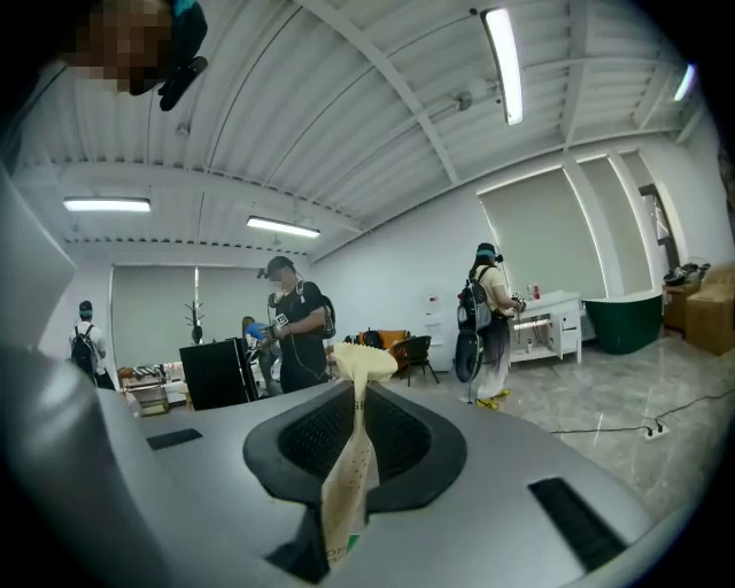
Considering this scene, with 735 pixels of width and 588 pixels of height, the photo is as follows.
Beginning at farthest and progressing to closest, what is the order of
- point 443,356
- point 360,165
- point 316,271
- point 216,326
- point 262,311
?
point 316,271, point 262,311, point 216,326, point 443,356, point 360,165

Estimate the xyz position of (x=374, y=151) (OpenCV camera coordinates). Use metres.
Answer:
(0.127, -1.696, 1.699)

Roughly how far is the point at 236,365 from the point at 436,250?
2.887m

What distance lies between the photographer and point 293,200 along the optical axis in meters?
2.211

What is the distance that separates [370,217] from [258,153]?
2.212 m

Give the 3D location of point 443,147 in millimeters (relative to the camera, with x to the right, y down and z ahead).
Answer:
(934, -1725, 1562)

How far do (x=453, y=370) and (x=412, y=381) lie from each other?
641 millimetres

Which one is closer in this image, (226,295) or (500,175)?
(500,175)

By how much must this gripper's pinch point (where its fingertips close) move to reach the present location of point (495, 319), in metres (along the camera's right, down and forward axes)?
(1.095, 0.157, 1.120)

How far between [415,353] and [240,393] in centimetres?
189.6

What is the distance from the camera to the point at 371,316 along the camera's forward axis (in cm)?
341.0

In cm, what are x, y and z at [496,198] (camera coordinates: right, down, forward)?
(202.3, -147.4, 206.1)

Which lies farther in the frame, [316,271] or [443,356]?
[316,271]

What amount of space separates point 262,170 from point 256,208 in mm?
789

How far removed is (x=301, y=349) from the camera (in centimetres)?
116.1

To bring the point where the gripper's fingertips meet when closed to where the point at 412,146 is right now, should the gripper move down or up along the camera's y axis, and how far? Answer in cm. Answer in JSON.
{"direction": "up", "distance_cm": 184.0}

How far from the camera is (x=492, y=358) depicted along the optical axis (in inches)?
47.76

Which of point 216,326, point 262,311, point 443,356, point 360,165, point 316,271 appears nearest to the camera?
point 360,165

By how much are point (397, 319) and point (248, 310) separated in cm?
311.0

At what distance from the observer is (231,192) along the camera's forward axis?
5.153 ft

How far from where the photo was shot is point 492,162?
1.775 meters

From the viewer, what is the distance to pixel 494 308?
4.058 ft

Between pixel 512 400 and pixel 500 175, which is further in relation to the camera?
pixel 500 175

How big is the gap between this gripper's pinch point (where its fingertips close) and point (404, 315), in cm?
297.8

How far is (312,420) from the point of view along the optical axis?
76 mm

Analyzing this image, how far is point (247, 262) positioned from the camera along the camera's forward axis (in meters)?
3.316

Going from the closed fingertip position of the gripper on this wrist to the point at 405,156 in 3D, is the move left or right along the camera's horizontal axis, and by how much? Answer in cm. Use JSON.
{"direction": "right", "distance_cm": 53.9}
